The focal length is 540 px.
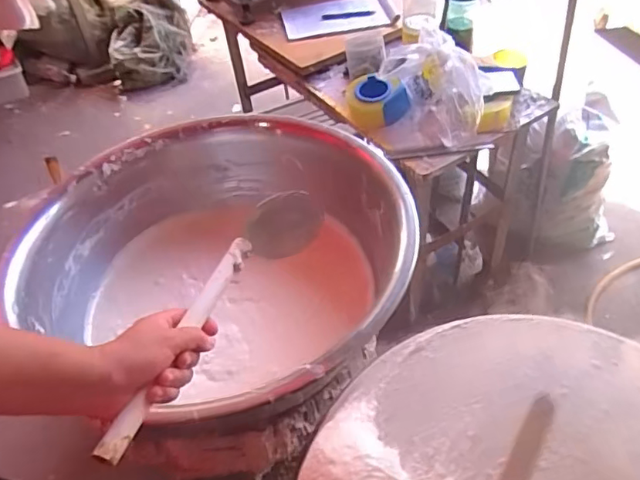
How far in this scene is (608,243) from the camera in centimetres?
174.1

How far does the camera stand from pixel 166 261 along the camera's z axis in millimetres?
936

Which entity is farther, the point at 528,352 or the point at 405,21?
the point at 405,21

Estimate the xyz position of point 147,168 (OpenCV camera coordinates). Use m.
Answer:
(-0.297, -0.123, 0.954)

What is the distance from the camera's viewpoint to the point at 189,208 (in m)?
1.02

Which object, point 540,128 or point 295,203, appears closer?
point 295,203

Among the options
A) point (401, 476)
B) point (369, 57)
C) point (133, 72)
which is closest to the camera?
point (401, 476)

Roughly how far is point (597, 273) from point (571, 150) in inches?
20.89

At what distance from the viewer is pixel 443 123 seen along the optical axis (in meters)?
1.04

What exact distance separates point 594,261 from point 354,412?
59.23 inches

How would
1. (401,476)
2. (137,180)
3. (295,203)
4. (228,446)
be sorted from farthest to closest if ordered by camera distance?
(137,180), (228,446), (295,203), (401,476)

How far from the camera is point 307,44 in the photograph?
4.420 ft

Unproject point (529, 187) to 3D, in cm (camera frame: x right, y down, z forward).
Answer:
(58.0, -14.6, 146.1)

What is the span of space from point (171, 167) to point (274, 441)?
0.51 meters

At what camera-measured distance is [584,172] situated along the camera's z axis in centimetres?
138.8

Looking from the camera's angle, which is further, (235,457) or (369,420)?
(235,457)

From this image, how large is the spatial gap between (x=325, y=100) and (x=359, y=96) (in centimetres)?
9.6

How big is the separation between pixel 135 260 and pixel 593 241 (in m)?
1.43

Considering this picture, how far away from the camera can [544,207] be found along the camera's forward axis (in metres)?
1.50

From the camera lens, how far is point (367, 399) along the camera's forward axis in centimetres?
46.9

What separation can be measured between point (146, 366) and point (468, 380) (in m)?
0.28

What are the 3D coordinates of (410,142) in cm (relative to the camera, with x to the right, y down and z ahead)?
(18.7, -20.1, 110.7)

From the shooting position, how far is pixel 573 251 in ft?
5.59
